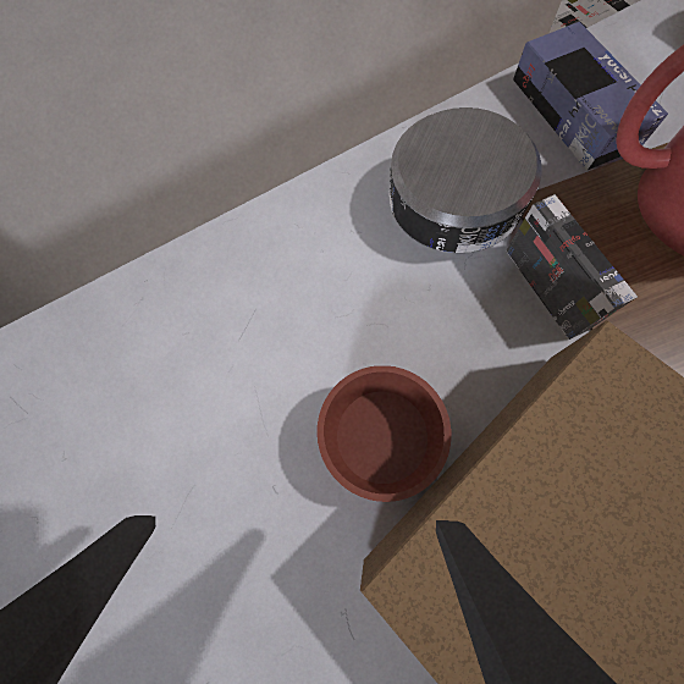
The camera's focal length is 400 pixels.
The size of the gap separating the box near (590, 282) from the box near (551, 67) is 70 millimeters.
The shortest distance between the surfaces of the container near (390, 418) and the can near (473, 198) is 85 millimeters.
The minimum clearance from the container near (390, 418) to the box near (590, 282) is 88 millimeters.
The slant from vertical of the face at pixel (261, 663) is 90 degrees.
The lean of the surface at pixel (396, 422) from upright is 90 degrees.
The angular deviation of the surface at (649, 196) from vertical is 1 degree.
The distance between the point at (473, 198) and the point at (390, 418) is 128 millimeters.
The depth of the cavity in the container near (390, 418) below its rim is 30 millimeters.
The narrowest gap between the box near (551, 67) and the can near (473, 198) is 45 millimeters.
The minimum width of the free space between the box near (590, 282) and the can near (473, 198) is 5 millimeters.
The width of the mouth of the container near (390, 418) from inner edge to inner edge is 56 millimeters.
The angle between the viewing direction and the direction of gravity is 19 degrees.
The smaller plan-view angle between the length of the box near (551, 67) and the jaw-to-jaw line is 66 degrees.
